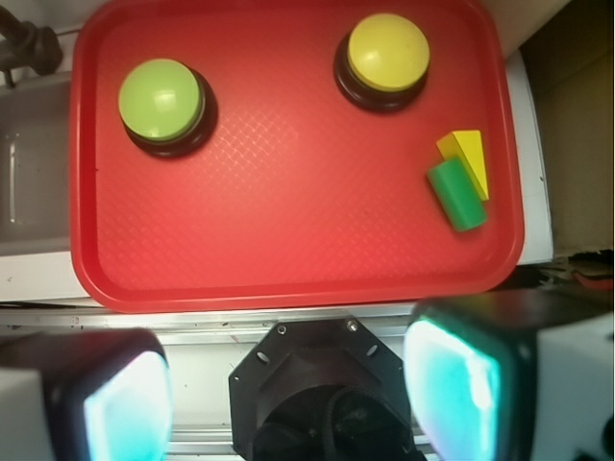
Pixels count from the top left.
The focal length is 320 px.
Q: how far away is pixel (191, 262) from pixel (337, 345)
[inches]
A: 5.9 inches.
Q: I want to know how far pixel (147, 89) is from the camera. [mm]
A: 268 millimeters.
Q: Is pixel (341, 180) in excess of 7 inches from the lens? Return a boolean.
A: True
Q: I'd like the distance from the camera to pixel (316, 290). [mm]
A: 290 millimeters.
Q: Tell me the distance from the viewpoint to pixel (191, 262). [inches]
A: 11.5 inches.
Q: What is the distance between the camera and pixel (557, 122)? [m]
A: 0.289 meters.
